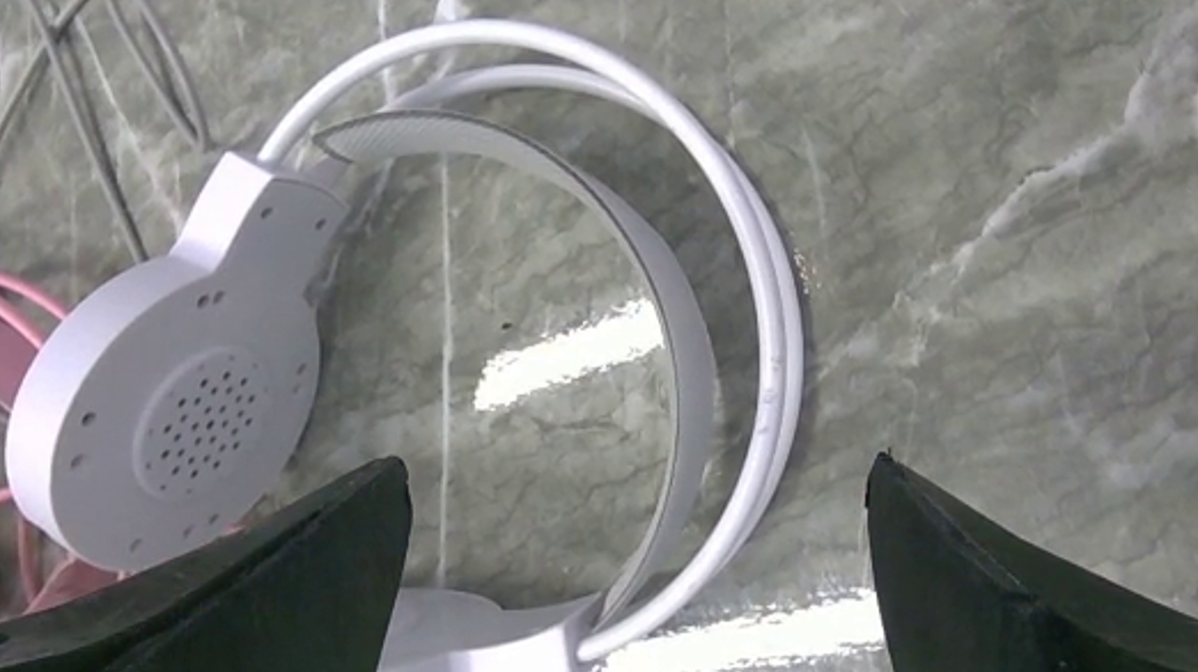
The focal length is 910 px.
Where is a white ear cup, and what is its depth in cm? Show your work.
Position in the image: (159, 413)
Endpoints: (44, 529), (329, 240)
Size in pixels = sqrt((329 - 44)**2 + (529 - 240)**2) = 406 px
True size ~ 11.5 cm
Distance from the camera = focal length * true size / size in pixels = 910 * 11.5 / 406 = 25.8 cm
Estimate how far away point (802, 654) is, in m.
0.26
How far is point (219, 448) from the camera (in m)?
0.28
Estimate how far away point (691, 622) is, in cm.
27.5
